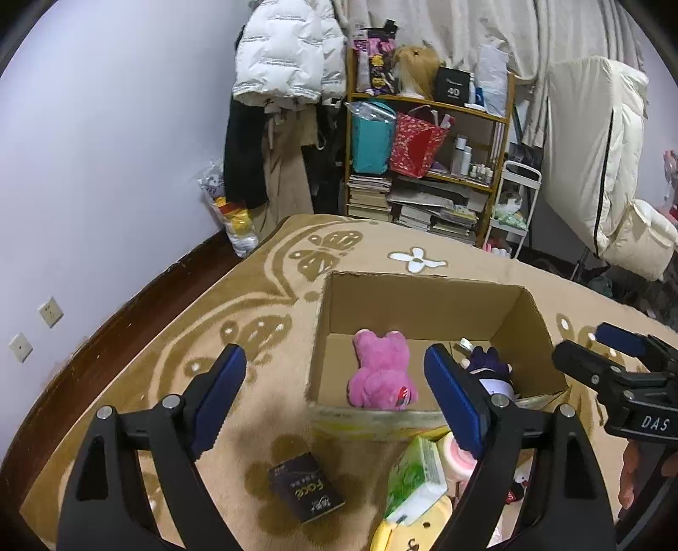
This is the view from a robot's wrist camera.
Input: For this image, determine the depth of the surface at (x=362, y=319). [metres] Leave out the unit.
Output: 0.313
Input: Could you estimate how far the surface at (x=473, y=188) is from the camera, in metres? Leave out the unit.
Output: 1.043
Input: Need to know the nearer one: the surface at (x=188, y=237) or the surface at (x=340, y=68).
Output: surface at (x=340, y=68)
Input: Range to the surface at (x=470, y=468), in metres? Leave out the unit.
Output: 0.164
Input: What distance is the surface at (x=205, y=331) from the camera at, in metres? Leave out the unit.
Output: 0.352
